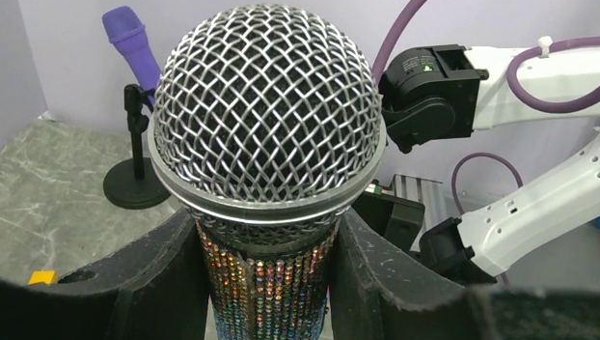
How far is the glittery silver microphone @ [267, 131] located from the spot at [241, 276]?
Answer:
About 0.03 m.
what is distance of the glittery silver microphone @ [267, 131] to the camera
Answer:
0.08 m.
What distance separates the spot at [93, 131] from the camera?
Answer:
About 0.79 m from the camera.
What's the range from the camera to the spot at [411, 39]?
Answer:
That's 0.64 m.
Depth reading at the spot at [241, 276]?
Answer:
Close to 0.08 m.
I'd like the distance from the camera to the spot at [78, 117].
Answer:
It's about 0.83 m away.
Tell me the distance from the viewpoint to the spot at [587, 192].
Answer:
0.41 m, roughly.
quick check: the spot at [214, 129] or the spot at [100, 253] closer to cam?
Answer:
The spot at [214, 129], by the look of it.
